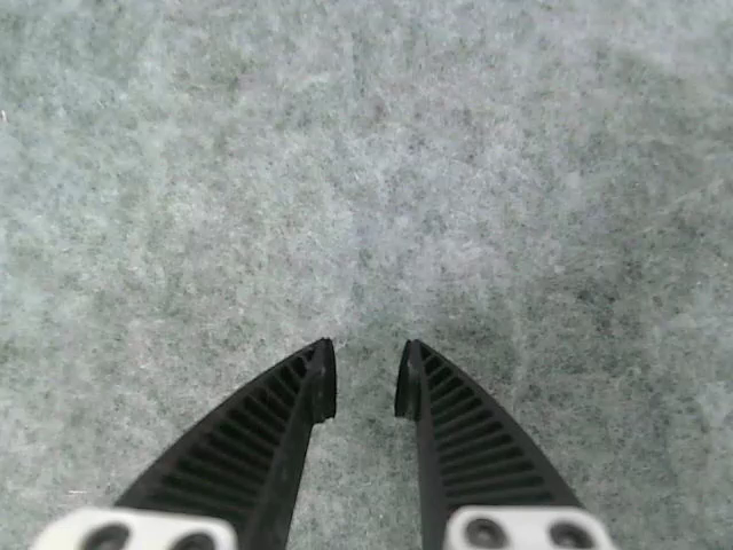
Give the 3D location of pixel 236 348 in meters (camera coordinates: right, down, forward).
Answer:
(-0.033, 0.022, 0.139)

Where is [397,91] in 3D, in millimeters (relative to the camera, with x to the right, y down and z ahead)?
(10, -49, 144)

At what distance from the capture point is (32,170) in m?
0.146

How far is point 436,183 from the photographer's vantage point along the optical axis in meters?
0.141

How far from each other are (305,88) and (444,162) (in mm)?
44

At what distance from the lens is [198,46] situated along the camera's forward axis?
5.82 inches

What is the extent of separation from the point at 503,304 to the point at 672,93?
0.242 ft

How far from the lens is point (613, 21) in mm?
144

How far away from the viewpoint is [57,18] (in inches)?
5.94

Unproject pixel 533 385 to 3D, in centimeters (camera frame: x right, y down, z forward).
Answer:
(4.5, 3.1, 13.6)

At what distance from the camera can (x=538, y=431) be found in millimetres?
135

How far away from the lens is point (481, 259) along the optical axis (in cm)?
13.9

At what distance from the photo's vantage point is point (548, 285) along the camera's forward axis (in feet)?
0.452

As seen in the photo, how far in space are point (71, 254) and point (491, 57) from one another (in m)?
0.127

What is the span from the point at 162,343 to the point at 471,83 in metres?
0.109

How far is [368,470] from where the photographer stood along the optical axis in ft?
0.443

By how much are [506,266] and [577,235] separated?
0.067ft

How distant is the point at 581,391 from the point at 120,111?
146 mm
